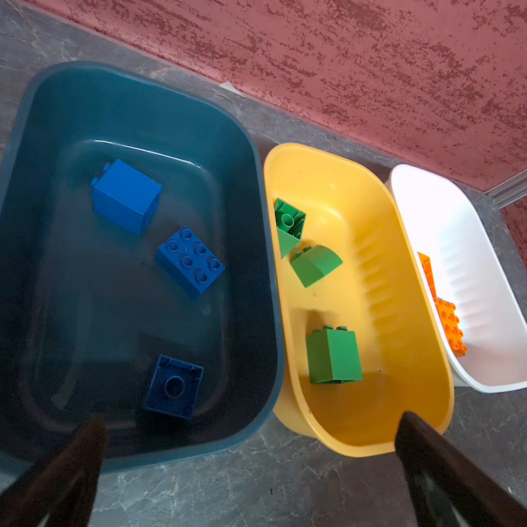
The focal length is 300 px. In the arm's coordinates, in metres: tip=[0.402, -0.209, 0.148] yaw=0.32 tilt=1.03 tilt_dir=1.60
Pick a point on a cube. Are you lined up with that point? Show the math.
Cube: pixel (127, 193)
Where the gripper would land if lowered vertically: (177, 433)
Gap right in the picture ~ -0.053 m
Gap up in the picture ~ 0.148 m
Picture right, in the arm's axes = (cos(yaw), sin(yaw)) = (cos(0.32), sin(0.32)) = (0.949, 0.315)
Picture up, in the arm's axes = (-sin(yaw), cos(yaw)) = (-0.315, 0.949)
Move = gap right * picture right + gap up * picture up = -0.053 * (0.949, 0.315) + 0.148 * (-0.315, 0.949) = (-0.097, 0.124) m
Target = tip + move = (0.402, -0.209) + (-0.097, 0.124) = (0.305, -0.085) m
Distance to move = sqrt((-0.097)**2 + 0.124**2) = 0.157 m
Lined up (within 0.02 m)? 0.157 >= 0.02, so no
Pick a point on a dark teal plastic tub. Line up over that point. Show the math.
Dark teal plastic tub: pixel (74, 312)
Where the gripper would land if lowered vertically: (177, 433)
Gap right in the picture ~ -0.070 m
Gap up in the picture ~ 0.069 m
Picture right, in the arm's axes = (cos(yaw), sin(yaw)) = (cos(0.32), sin(0.32)) = (0.949, 0.315)
Picture up, in the arm's axes = (-sin(yaw), cos(yaw)) = (-0.315, 0.949)
Move = gap right * picture right + gap up * picture up = -0.070 * (0.949, 0.315) + 0.069 * (-0.315, 0.949) = (-0.088, 0.043) m
Target = tip + move = (0.402, -0.209) + (-0.088, 0.043) = (0.314, -0.166) m
Distance to move = sqrt((-0.088)**2 + 0.043**2) = 0.098 m
Lined up before the move (within 0.02 m)? 0.098 >= 0.02, so no
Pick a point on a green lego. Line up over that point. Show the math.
Green lego: pixel (331, 344)
Where the gripper would land if lowered vertically: (177, 433)
Gap right in the picture ~ 0.124 m
Gap up in the picture ~ 0.061 m
Picture right, in the arm's axes = (cos(yaw), sin(yaw)) = (cos(0.32), sin(0.32)) = (0.949, 0.315)
Picture up, in the arm's axes = (-sin(yaw), cos(yaw)) = (-0.315, 0.949)
Move = gap right * picture right + gap up * picture up = 0.124 * (0.949, 0.315) + 0.061 * (-0.315, 0.949) = (0.098, 0.097) m
Target = tip + move = (0.402, -0.209) + (0.098, 0.097) = (0.500, -0.112) m
Distance to move = sqrt(0.098**2 + 0.097**2) = 0.138 m
Lined up before the move (within 0.02 m)? 0.138 >= 0.02, so no
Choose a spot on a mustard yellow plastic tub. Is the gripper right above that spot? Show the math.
Mustard yellow plastic tub: pixel (373, 297)
Where the gripper would land if lowered vertically: (177, 433)
Gap right in the picture ~ 0.208 m
Gap up in the picture ~ 0.122 m
Picture right, in the arm's axes = (cos(yaw), sin(yaw)) = (cos(0.32), sin(0.32)) = (0.949, 0.315)
Picture up, in the arm's axes = (-sin(yaw), cos(yaw)) = (-0.315, 0.949)
Move = gap right * picture right + gap up * picture up = 0.208 * (0.949, 0.315) + 0.122 * (-0.315, 0.949) = (0.159, 0.181) m
Target = tip + move = (0.402, -0.209) + (0.159, 0.181) = (0.561, -0.028) m
Distance to move = sqrt(0.159**2 + 0.181**2) = 0.241 m
Lined up (within 0.02 m)? 0.241 >= 0.02, so no
